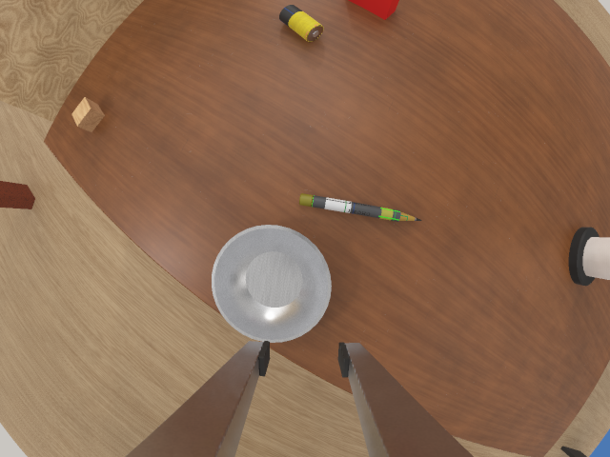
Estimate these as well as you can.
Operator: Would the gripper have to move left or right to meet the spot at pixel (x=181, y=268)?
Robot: left
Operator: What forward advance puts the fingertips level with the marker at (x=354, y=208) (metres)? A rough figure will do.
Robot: 0.13
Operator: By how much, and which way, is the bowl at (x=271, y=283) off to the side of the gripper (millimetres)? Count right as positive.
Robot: -33
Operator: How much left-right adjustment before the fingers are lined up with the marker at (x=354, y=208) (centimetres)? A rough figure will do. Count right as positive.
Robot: 5
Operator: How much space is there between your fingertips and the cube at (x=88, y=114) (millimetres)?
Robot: 358
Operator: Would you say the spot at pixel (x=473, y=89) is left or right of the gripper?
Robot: right
